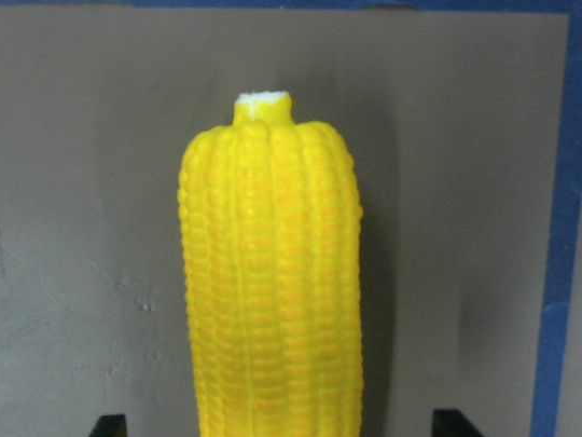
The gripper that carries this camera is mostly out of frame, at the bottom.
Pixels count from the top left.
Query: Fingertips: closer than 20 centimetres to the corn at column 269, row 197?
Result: yes
